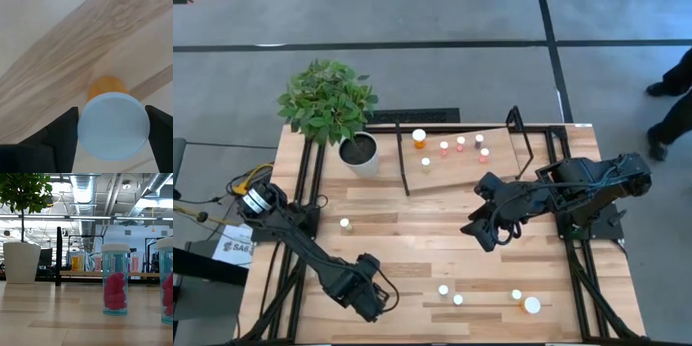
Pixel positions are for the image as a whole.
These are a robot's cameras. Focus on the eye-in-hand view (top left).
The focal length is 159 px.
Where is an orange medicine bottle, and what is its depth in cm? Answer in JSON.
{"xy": [106, 87], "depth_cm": 13.4}
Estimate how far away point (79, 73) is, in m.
0.15
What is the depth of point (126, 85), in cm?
15.5
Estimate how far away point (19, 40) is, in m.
0.14
